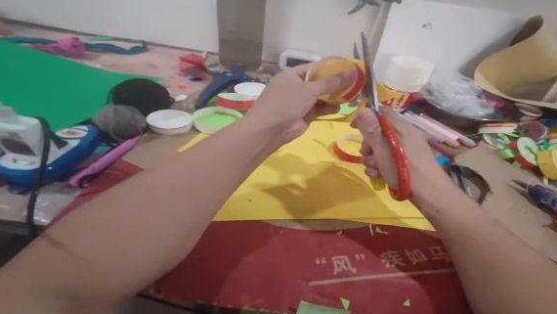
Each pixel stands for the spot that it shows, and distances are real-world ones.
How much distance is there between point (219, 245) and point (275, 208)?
0.072 metres

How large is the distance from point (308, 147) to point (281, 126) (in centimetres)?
13.9

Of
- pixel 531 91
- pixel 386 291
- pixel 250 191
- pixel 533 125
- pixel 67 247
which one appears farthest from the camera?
pixel 531 91

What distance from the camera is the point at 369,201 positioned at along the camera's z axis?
0.338 metres

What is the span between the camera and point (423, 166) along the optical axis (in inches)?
10.02

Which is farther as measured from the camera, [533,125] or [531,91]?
[531,91]

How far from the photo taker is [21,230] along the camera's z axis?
302 millimetres

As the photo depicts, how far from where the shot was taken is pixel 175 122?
1.439ft

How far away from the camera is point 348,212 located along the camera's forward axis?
12.71 inches

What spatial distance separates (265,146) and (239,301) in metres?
0.171

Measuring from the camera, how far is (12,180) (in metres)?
0.339

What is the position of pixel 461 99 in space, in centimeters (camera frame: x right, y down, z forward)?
(29.2, -12.2, 46.8)

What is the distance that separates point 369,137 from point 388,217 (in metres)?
0.130

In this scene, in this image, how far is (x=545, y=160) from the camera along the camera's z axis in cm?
41.5

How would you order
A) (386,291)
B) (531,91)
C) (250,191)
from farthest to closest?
(531,91) > (250,191) > (386,291)

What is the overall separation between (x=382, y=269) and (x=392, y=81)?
39.3 centimetres

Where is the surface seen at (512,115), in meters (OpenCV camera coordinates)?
(0.415, -0.098, 0.508)

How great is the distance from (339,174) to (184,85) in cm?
36.1

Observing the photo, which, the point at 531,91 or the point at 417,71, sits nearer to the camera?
the point at 417,71

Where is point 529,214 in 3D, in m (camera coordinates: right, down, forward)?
(0.303, 0.092, 0.337)

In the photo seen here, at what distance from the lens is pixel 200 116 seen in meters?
0.452

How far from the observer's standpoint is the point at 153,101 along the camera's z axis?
459mm

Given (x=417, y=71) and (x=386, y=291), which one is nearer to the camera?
(x=386, y=291)
